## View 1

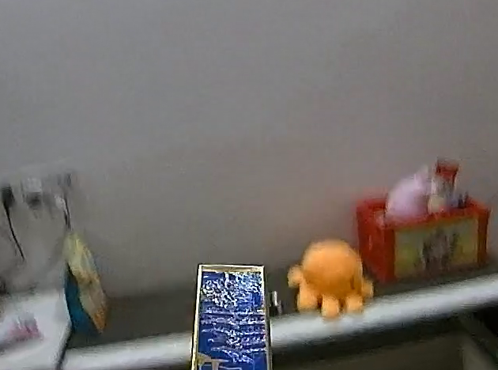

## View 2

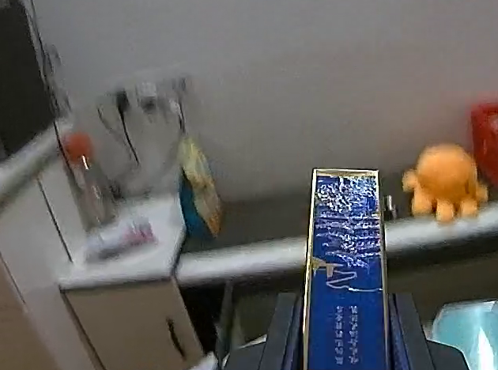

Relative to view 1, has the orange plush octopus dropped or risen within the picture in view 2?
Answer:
Risen
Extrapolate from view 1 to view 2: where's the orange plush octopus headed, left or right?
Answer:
Right
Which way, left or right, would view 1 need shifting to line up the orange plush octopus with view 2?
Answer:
Right
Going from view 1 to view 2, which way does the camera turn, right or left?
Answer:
Left
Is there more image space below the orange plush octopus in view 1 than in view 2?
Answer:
No
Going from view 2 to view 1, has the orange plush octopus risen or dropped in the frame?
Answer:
Dropped
